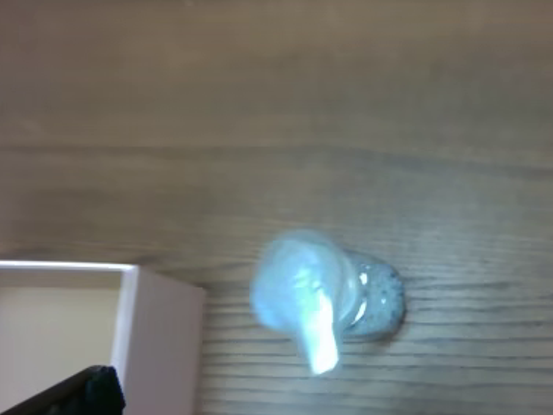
Estimate the distance from the camera to point (x=148, y=220). Answer in a sentence.
Judging by eye, point (x=148, y=220) is 39.3 cm from the camera.
farther from camera: point (x=543, y=57) or point (x=28, y=87)? Answer in a sentence.
Of point (x=543, y=57) and point (x=28, y=87), the more remote from the camera is point (x=28, y=87).
Say how far point (x=544, y=76) is from point (x=28, y=87). Answer in a sentence.
The real-world distance between point (x=544, y=76) and point (x=28, y=87) is approximately 44.5 cm.
